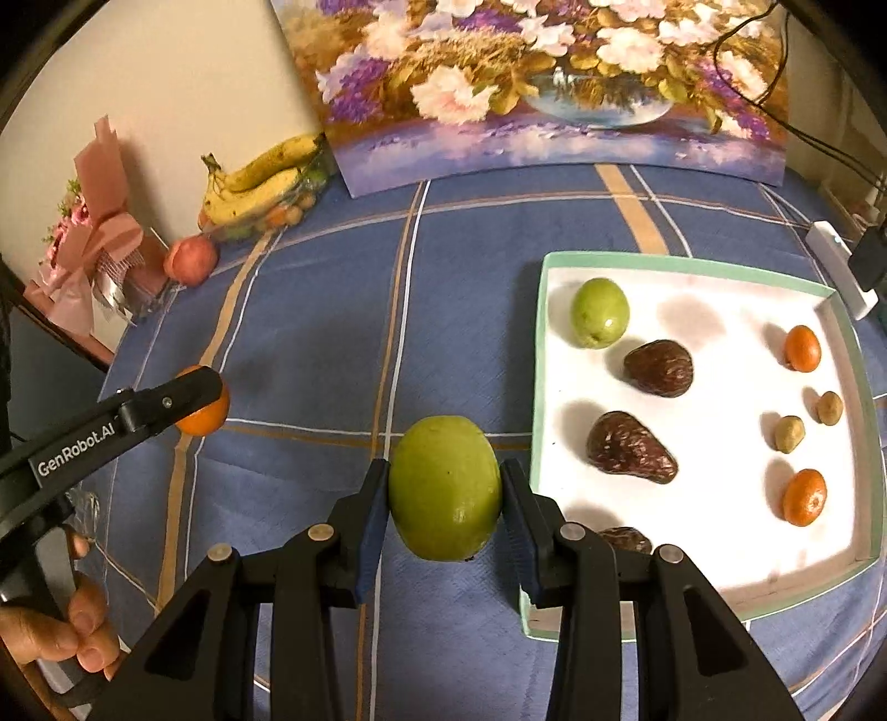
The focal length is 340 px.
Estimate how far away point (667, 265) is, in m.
0.191
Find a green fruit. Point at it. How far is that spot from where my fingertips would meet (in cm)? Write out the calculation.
Where the fingertips would meet: at (444, 475), depth: about 12.9 cm
Green fruit: at (444, 486), depth: about 9.7 cm
Ahead = object depth - fingertip depth = 9.7 - 12.9 = -3.2 cm
Right of the fingertips: about 0.0 cm
Down from the fingertips: about -0.5 cm
Straight-line distance = sqrt(ahead^2 + right^2 + down^2) = sqrt((-3.2)^2 + 0.0^2 + (-0.5)^2) = 3.2 cm
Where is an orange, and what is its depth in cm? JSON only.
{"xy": [204, 421], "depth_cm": 14.4}
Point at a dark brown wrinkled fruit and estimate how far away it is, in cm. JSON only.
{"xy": [623, 446], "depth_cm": 15.1}
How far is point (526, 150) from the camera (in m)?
0.298
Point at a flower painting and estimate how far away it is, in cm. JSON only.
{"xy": [420, 89], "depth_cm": 25.4}
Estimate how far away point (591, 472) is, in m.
0.174
